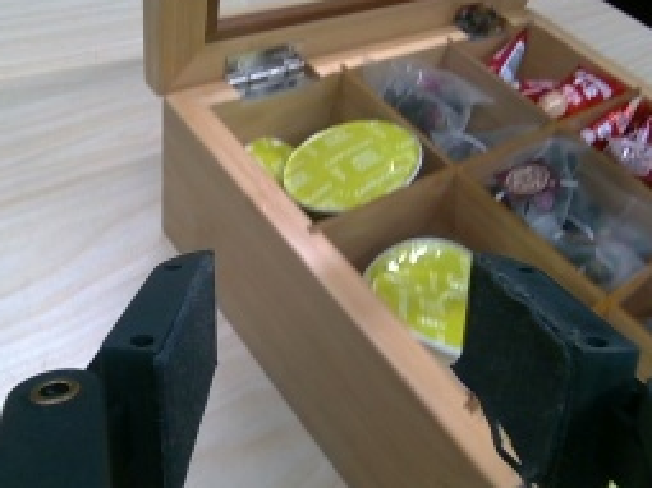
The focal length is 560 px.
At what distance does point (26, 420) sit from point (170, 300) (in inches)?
1.10

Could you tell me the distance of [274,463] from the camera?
0.197m

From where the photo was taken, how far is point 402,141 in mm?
217

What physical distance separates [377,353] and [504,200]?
100mm

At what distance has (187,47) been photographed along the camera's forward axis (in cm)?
20.3

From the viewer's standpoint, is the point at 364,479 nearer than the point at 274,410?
Yes

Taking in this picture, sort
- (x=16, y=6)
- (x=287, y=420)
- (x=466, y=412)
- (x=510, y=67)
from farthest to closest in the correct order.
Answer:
(x=16, y=6) > (x=510, y=67) > (x=287, y=420) > (x=466, y=412)

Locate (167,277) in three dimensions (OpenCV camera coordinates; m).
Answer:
(-0.027, 0.006, 0.092)

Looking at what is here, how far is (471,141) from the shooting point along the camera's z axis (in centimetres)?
22.9

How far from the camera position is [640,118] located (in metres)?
0.275

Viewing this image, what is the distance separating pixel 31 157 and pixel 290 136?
133 mm

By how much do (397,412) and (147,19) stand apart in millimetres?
156

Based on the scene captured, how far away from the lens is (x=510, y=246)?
20.3 centimetres

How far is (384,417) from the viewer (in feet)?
0.529

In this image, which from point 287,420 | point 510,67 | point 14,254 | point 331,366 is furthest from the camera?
point 510,67

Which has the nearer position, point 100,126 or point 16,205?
point 16,205

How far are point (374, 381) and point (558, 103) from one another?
0.585ft

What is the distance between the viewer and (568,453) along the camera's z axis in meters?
0.076

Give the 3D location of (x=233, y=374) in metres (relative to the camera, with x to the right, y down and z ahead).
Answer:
(-0.037, 0.052, 0.217)

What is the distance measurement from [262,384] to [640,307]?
0.522 ft

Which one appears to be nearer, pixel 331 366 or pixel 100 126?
pixel 331 366

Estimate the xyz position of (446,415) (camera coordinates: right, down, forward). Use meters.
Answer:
(0.031, 0.044, 0.142)

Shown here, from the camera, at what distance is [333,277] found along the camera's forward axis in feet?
0.539
